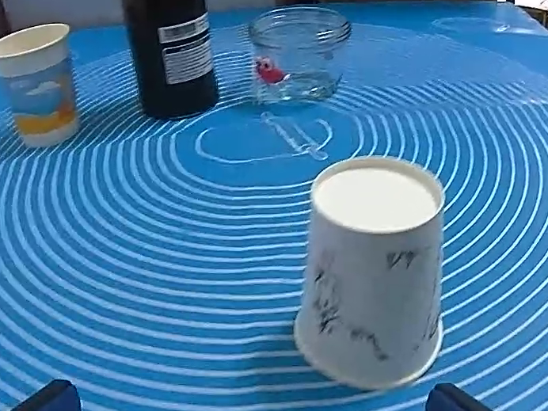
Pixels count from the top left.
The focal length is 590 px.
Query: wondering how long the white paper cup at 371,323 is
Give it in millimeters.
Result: Around 97 mm long.
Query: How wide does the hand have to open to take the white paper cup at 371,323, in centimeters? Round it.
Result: Approximately 5 cm.
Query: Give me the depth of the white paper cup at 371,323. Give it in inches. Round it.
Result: The white paper cup at 371,323 sits about 9 in away.
